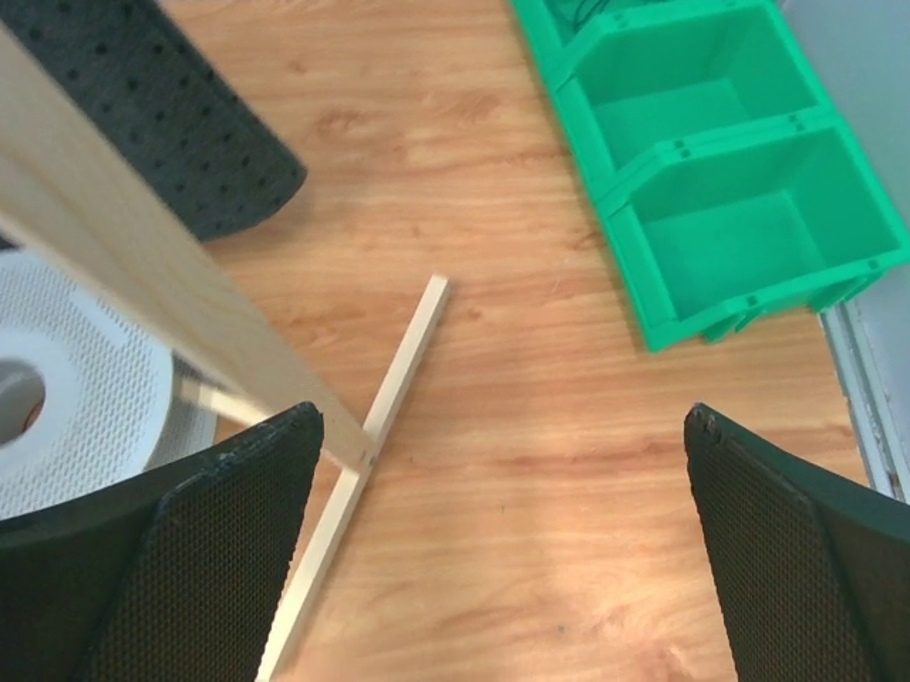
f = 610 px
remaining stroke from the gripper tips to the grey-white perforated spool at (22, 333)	15.5 centimeters.
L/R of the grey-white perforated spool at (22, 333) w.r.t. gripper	Left.
